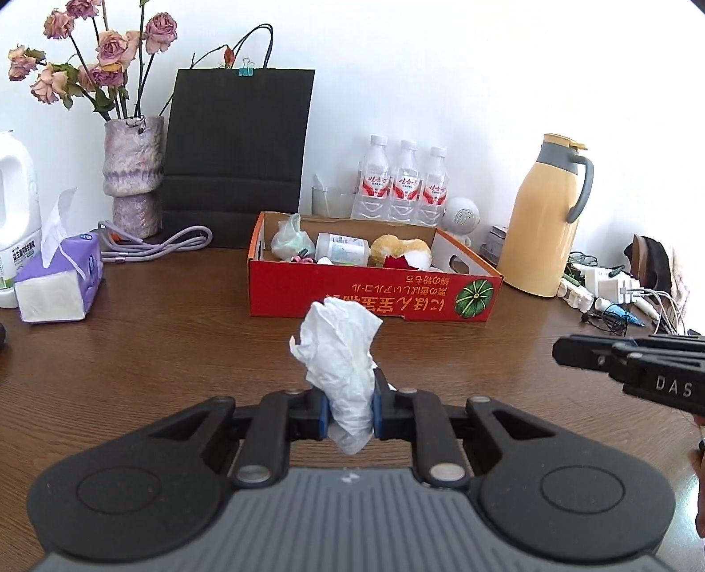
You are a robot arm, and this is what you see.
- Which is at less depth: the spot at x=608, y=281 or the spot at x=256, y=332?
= spot at x=256, y=332
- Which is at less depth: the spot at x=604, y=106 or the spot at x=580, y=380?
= spot at x=580, y=380
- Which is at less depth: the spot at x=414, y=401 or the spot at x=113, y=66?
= spot at x=414, y=401
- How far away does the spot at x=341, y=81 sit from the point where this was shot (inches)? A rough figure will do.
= 22
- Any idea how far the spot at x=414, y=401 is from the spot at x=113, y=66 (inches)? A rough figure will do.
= 23
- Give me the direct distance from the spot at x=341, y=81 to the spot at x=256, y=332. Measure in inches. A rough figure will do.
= 20
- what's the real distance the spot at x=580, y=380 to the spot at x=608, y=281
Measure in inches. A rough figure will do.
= 15
